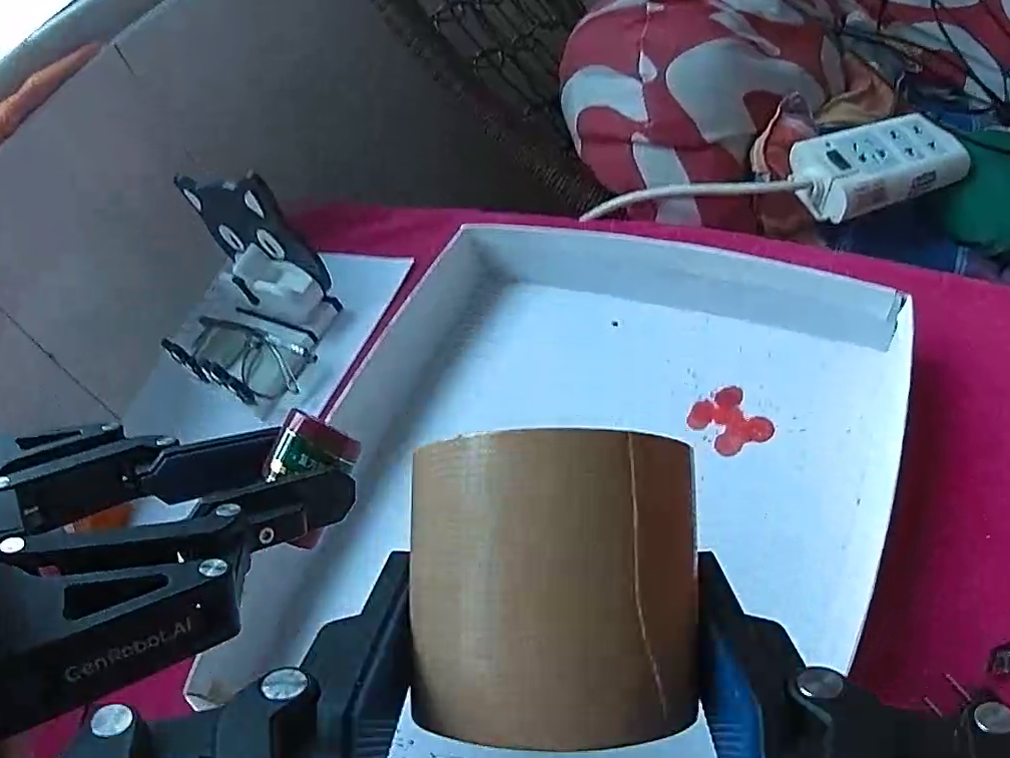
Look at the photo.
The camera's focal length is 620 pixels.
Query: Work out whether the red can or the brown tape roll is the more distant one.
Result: red can
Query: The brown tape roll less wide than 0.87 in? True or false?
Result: false
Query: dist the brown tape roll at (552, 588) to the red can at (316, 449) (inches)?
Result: 5.3
